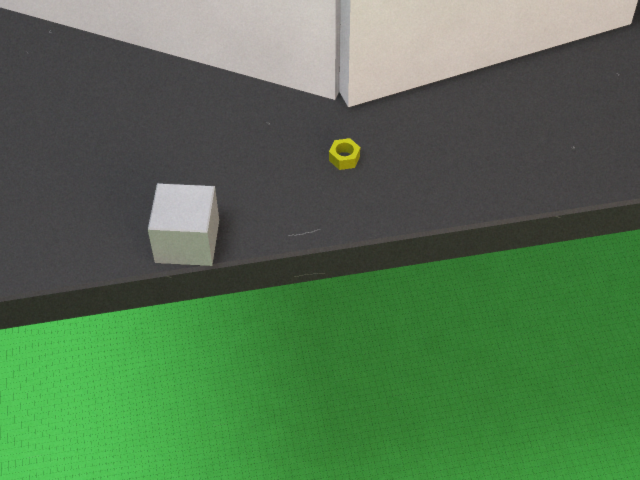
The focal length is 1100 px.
(1) What depth does the camera see the nut at [347, 148] at, in centimetres? Return JSON.
Solution: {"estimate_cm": 64.7}
(2) Figure out whether the cube at [184, 224] or the surface at [579, 358] is nearer the camera. Return JSON.
Solution: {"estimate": "cube at [184, 224]"}
(3) Checking: how far is the surface at [80, 70] from my camera right now, in centimetres? Return JSON.
Solution: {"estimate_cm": 69.3}
(4) The cube at [184, 224] and the nut at [347, 148]: distance, in centimetres? Return JSON.
Solution: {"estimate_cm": 12.0}
(5) Which of the two, the surface at [598, 121] or the surface at [321, 417], is further from the camera? Return JSON.
Solution: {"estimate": "surface at [321, 417]"}
(6) Range to the surface at [23, 410], in centimetres? Return JSON.
Solution: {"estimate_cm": 159.6}
